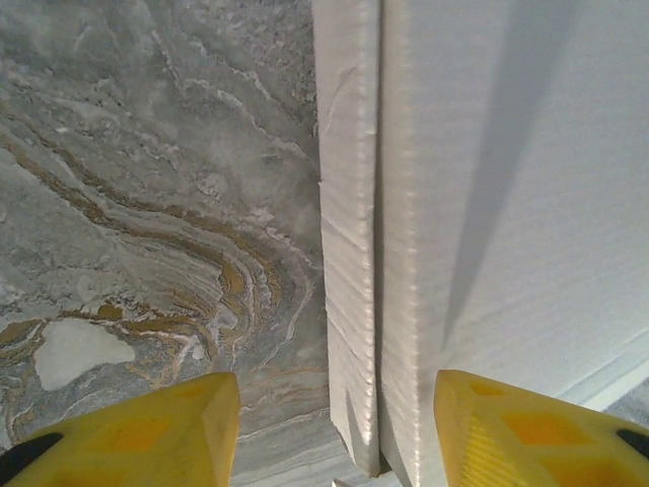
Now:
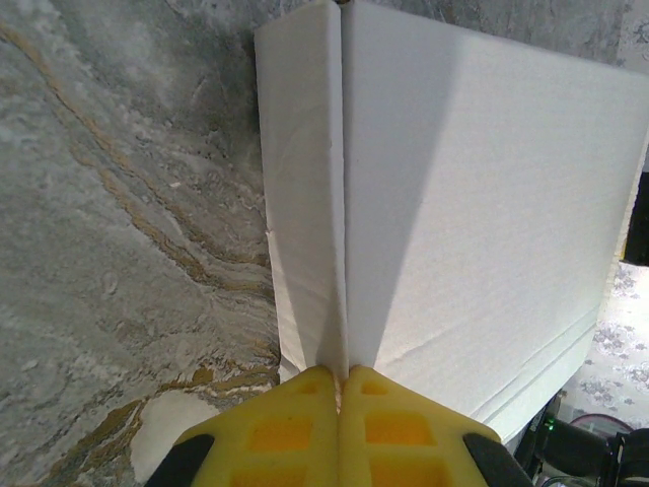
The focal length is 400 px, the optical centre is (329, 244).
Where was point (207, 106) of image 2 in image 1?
[93, 53]
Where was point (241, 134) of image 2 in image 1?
[140, 82]
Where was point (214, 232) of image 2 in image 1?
[113, 178]
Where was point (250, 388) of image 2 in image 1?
[171, 334]
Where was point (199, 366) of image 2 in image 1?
[104, 302]
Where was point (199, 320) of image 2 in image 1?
[101, 259]
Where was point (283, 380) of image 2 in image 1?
[211, 336]
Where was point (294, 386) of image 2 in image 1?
on the gripper
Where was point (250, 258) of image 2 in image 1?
[161, 207]
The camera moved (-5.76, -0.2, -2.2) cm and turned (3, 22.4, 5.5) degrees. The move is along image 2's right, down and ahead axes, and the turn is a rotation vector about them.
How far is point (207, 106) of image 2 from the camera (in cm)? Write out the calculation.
In image 1: (93, 53)
Lens distortion: small
With the camera's turn undone = (93, 53) rotated by (-3, -22.4, -5.5) degrees = (-215, 44)
Shift in x = -215 − 207 = -422 px
Pixels from centre = -215 − 329 = -544 px
Depth = (focal length × move right − pixels from centre × move ahead) ÷ shift = (400 × (-5.76) − (-544) × (-2.2)) ÷ (-422) = (-2304 − 1196.8) ÷ (-422) = -3500.8 ÷ (-422) = 8.3 cm
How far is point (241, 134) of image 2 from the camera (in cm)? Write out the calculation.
In image 1: (140, 82)
Lens distortion: small
With the camera's turn undone = (140, 82) rotated by (-3, -22.4, -5.5) degrees = (-123, 88)
Shift in x = -123 − 241 = -364 px
Pixels from centre = -123 − 329 = -452 px
Depth = (focal length × move right − pixels from centre × move ahead) ÷ shift = (400 × (-5.76) − (-452) × (-2.2)) ÷ (-364) = (-2304 − 994.4) ÷ (-364) = -3298.4 ÷ (-364) = 9.1 cm
